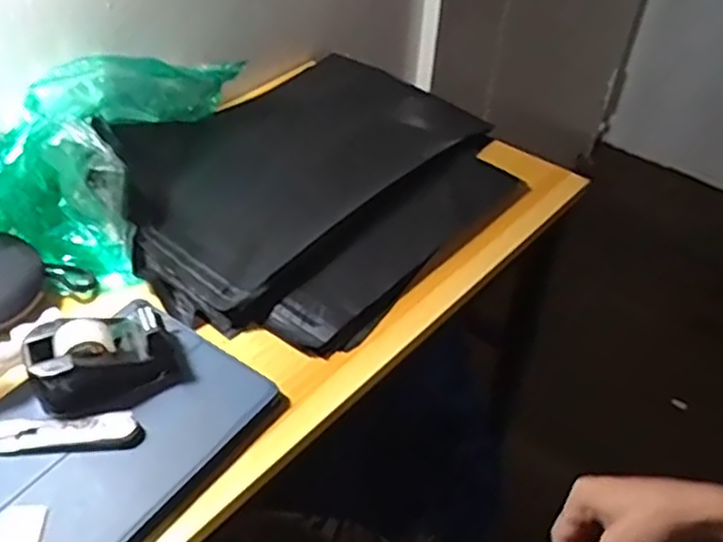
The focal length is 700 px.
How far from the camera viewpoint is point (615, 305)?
168.7 cm

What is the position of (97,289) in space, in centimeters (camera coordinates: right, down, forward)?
(-22.9, 1.6, 59.0)

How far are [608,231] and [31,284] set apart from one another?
1.437 meters

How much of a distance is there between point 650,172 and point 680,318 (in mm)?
461

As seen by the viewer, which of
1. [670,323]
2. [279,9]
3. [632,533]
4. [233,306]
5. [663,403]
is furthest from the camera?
[670,323]

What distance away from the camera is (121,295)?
1.914 feet

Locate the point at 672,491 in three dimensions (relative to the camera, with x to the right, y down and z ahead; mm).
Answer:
(209, 149, 480)

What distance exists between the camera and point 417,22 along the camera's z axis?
1.016 metres

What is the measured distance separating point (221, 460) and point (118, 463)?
0.070 metres

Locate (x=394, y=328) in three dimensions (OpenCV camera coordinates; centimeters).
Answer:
(2.6, 4.8, 57.6)

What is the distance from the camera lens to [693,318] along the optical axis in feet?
5.306

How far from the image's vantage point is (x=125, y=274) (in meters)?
0.592

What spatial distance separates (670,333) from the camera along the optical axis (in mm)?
1653

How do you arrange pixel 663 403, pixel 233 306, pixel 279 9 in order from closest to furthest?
1. pixel 233 306
2. pixel 279 9
3. pixel 663 403

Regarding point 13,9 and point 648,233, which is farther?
point 648,233

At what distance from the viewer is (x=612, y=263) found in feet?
5.545

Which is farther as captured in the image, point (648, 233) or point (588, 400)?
point (648, 233)

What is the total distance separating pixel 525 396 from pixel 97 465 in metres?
1.082

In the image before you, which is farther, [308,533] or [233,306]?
[308,533]

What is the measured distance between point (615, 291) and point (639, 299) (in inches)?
2.12

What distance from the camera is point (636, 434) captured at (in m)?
1.396

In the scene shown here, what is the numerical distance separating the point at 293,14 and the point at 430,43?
276 millimetres

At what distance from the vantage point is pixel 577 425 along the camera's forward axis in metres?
1.397
